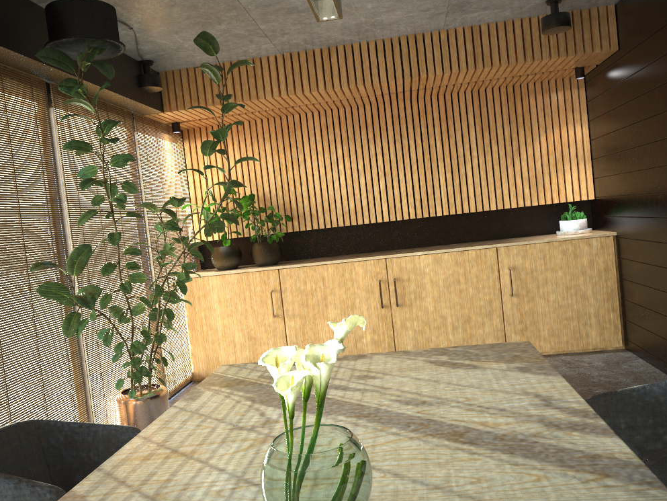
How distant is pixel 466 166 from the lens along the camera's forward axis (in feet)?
23.3

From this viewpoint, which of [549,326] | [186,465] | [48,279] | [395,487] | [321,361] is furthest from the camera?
[549,326]

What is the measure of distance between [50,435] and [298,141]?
5055mm

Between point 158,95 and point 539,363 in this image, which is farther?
point 158,95

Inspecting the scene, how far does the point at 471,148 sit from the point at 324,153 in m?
1.77

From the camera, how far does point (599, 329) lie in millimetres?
6460

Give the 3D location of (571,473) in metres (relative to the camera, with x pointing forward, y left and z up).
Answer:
(1.72, -0.69, -0.64)

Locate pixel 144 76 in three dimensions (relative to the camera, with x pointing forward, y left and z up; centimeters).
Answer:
(580, 184, 170)

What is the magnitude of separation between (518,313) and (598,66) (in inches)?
110

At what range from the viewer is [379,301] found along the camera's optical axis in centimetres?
673

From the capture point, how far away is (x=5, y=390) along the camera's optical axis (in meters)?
3.89

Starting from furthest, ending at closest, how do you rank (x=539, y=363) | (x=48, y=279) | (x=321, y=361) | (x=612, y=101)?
(x=612, y=101) → (x=48, y=279) → (x=539, y=363) → (x=321, y=361)

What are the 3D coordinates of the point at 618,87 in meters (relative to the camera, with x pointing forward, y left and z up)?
(5.88, -2.81, 1.60)

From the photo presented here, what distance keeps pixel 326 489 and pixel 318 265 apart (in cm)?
539

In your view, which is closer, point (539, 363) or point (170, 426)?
point (170, 426)

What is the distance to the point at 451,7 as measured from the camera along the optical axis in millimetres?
5297

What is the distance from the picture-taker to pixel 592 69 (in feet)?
21.6

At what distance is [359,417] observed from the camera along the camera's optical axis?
2408 millimetres

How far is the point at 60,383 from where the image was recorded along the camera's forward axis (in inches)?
177

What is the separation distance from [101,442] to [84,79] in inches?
123

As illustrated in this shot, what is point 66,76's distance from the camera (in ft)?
15.3

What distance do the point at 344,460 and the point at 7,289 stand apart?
338 centimetres
